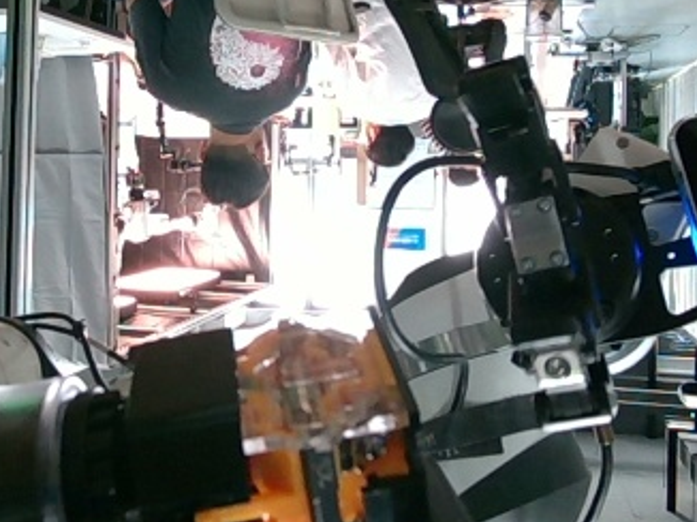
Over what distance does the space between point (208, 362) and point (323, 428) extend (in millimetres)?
23

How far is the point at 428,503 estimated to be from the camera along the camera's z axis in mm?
139

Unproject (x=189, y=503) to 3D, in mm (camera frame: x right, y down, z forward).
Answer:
(-23, 34, 121)

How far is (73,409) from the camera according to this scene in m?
0.127

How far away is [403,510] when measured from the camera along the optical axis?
13.9 cm

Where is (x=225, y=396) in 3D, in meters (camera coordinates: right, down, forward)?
(-0.019, 0.020, 0.126)

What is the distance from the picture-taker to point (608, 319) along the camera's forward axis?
321mm

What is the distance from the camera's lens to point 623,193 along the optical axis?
33.9cm

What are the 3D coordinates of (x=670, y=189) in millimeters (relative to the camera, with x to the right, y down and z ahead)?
(128, -29, 342)

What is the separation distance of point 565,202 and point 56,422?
0.770 feet

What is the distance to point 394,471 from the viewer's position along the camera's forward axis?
0.135 metres

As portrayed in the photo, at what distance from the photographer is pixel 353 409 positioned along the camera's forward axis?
128mm

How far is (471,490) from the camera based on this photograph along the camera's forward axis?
34.2 centimetres

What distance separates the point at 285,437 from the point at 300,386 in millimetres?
10

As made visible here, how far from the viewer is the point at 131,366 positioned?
0.133 metres
